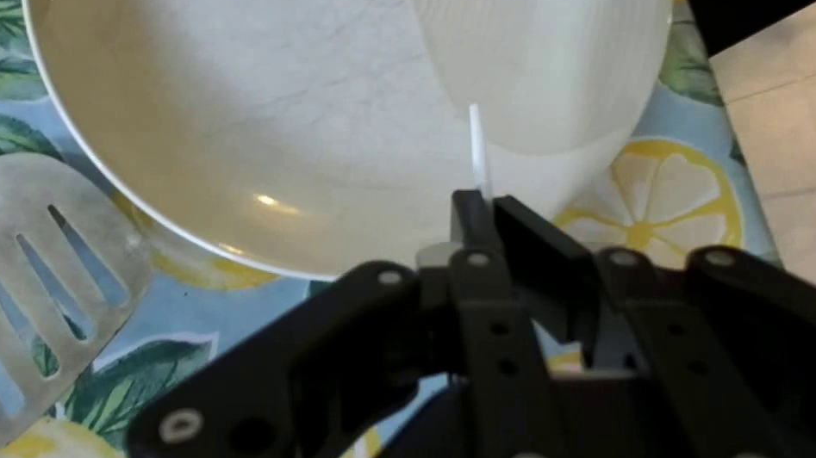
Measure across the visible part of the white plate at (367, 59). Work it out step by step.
Physical size ≈ 20.5 cm
Endpoints: (38, 59), (661, 59)
Apparent size = 661 − 38 = 623 px
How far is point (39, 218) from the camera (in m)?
0.211
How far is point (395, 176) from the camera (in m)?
0.224
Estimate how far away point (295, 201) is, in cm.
21.7
